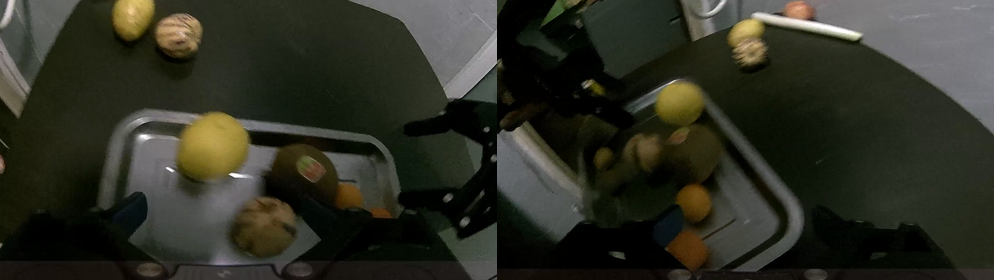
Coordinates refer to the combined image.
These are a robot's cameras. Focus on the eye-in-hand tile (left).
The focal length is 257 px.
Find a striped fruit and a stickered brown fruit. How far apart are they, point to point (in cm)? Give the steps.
Striped fruit: pixel (265, 225), depth ≈ 18.7 cm
Stickered brown fruit: pixel (305, 173), depth ≈ 20.5 cm
Offset across the image ≈ 5.2 cm
Depth offset = 20.5 - 18.7 = 1.8 cm
Straight-line distance = √(offset across the image² + depth offset²) = √(5.2² + 1.8²) = 5.5 cm
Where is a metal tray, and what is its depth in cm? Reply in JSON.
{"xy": [119, 142], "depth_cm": 22.9}
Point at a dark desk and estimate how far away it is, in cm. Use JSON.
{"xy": [257, 59], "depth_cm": 32.5}
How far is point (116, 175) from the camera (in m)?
0.21
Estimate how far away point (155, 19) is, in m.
0.34
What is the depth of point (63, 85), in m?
0.26
